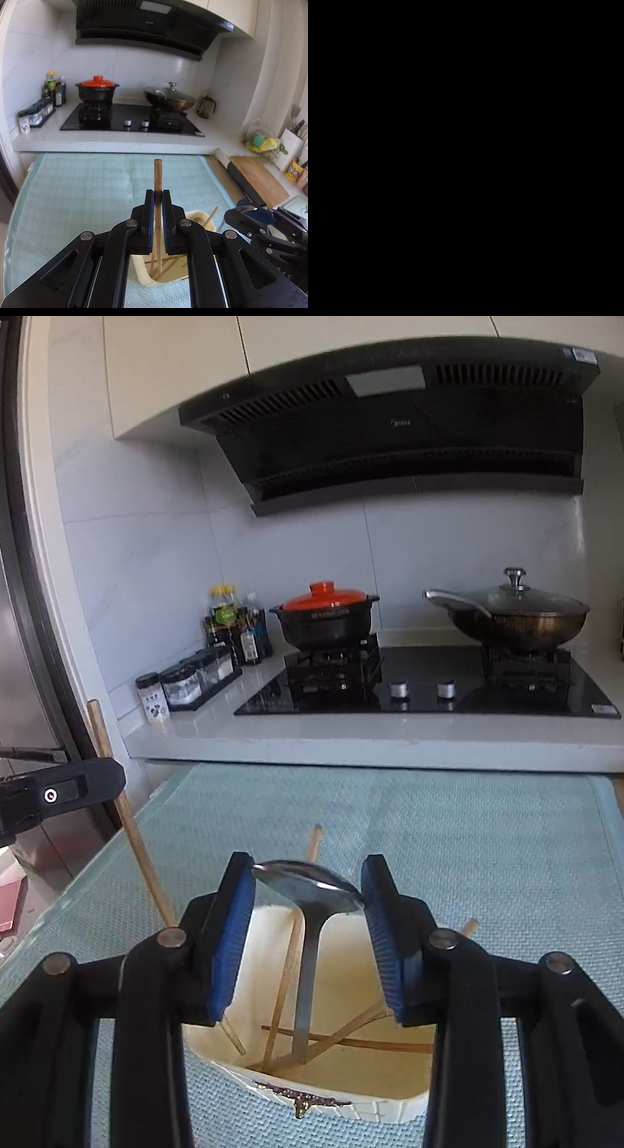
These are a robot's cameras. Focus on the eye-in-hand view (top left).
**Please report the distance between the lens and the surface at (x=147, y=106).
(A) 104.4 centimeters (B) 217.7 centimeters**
(A) 104.4 centimeters

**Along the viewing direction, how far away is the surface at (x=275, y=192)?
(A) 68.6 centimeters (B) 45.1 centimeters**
(B) 45.1 centimeters

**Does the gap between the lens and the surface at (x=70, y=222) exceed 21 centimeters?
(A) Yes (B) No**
(A) Yes

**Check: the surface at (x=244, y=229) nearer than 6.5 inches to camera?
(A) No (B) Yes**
(B) Yes

